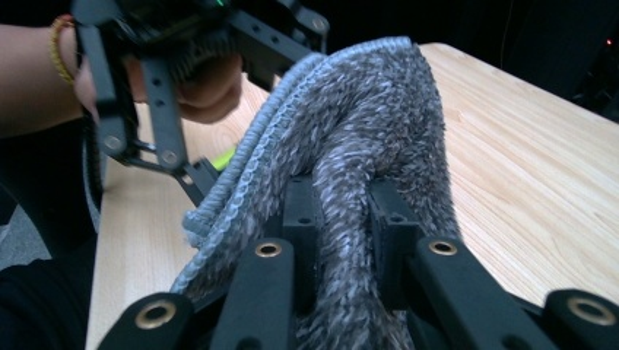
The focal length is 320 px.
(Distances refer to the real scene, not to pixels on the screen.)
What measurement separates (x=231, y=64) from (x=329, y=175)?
0.391 feet

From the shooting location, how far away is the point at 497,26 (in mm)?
1229

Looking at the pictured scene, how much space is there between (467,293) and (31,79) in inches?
11.81

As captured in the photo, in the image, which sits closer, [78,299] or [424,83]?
[424,83]

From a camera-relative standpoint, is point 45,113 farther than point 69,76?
Yes

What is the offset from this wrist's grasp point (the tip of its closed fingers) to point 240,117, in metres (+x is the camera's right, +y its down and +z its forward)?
(-0.097, -0.080, 0.294)

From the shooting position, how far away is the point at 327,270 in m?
0.08

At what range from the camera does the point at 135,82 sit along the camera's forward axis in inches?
6.46

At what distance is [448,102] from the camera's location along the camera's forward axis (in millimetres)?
443

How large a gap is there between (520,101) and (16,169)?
61.5 cm

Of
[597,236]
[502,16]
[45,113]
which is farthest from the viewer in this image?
[502,16]

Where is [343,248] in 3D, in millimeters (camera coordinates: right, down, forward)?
(9, 19, 80)

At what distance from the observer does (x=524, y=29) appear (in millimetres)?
1192

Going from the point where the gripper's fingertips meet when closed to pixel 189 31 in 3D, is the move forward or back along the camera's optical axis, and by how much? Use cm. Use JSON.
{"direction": "forward", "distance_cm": 2.5}

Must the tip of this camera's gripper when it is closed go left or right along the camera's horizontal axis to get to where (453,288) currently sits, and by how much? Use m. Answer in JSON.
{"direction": "right", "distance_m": 0.017}

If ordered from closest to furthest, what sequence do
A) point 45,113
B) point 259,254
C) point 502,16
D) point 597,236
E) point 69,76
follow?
point 259,254 → point 69,76 → point 45,113 → point 597,236 → point 502,16

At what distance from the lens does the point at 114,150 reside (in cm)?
12.4

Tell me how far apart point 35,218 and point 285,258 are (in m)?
0.44

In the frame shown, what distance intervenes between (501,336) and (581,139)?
1.486 feet

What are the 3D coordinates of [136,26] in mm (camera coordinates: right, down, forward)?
(-70, -60, 128)

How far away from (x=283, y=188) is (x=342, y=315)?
3.7cm

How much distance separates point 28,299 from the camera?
272 millimetres

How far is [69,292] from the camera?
11.25 inches

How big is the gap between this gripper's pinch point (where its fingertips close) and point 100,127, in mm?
95

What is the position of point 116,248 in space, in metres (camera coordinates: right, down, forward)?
(-0.156, 0.060, 0.255)

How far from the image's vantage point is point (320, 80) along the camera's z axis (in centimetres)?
9.5

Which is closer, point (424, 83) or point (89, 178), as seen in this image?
point (424, 83)
